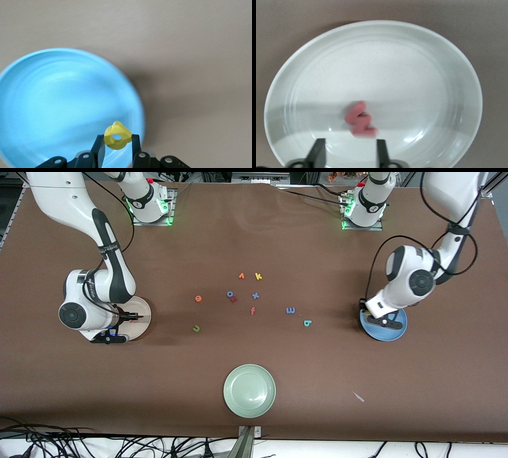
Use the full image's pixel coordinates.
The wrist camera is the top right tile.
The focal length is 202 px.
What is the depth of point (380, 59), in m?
0.178
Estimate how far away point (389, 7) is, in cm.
16.5
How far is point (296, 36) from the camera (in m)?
0.170
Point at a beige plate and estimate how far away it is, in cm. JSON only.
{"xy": [301, 72], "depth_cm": 17.1}
